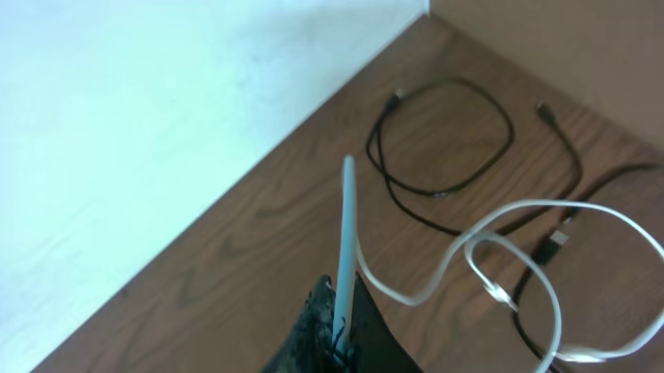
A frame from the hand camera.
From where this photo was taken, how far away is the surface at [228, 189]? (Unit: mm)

Approx. 528 millimeters

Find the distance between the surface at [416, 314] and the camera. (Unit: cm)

Approx. 38.0 centimeters

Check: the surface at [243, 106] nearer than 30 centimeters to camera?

No

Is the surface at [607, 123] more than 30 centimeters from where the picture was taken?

Yes

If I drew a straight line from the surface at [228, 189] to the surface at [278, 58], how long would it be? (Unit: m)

Approx. 0.219 meters

